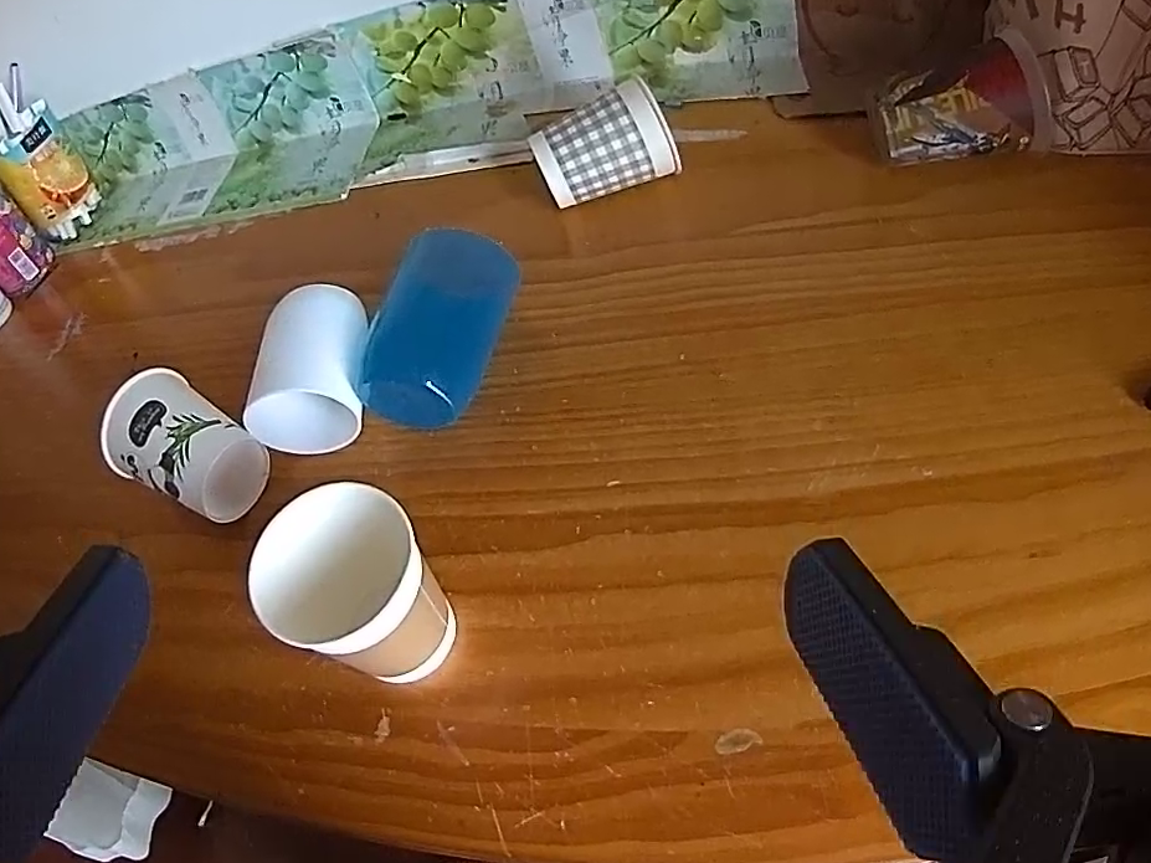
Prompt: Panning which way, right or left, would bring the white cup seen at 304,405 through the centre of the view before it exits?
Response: left

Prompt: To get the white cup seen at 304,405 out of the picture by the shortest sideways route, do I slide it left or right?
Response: left

